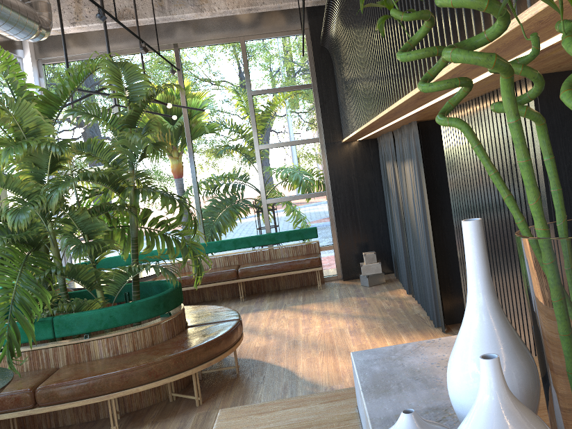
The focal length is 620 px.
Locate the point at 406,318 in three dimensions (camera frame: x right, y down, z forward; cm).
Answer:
(128, 110, 651)

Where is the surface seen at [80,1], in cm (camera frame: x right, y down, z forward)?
(-270, -282, 831)

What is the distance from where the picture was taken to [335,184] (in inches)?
356

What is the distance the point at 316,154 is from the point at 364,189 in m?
0.90

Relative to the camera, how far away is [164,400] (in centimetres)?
530

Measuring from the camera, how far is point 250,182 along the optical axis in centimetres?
930

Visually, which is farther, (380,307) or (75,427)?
(380,307)

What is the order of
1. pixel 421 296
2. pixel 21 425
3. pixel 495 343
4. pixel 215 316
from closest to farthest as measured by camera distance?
pixel 495 343 < pixel 21 425 < pixel 215 316 < pixel 421 296

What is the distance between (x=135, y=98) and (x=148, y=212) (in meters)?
1.07

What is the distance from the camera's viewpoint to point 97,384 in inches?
182

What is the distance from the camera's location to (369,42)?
473 centimetres

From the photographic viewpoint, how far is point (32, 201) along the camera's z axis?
520cm

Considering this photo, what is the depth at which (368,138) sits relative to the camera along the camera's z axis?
871 centimetres

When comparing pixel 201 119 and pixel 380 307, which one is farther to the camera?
pixel 201 119

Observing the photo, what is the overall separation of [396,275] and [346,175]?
164 centimetres

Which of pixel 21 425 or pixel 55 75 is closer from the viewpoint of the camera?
pixel 21 425

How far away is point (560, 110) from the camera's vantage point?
2.88 meters

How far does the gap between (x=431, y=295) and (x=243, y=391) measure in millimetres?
2024

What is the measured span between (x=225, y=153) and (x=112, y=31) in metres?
2.38

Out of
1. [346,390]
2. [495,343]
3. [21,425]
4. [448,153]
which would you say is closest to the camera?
[495,343]

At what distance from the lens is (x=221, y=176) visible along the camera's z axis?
30.5 feet

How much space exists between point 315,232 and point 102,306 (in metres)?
4.03

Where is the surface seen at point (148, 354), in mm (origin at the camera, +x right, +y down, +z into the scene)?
(-1037, 1061, 4959)
